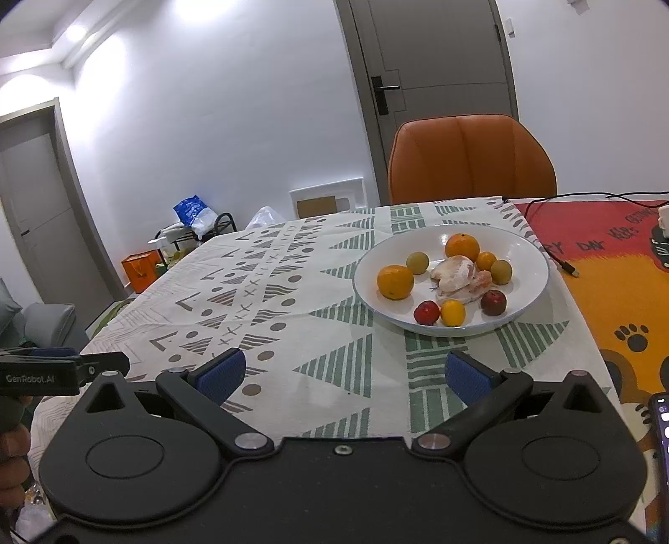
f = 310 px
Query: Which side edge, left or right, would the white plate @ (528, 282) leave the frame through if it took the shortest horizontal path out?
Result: right
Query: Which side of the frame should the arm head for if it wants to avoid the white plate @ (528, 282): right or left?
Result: left
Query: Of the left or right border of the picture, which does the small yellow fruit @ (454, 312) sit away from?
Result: left
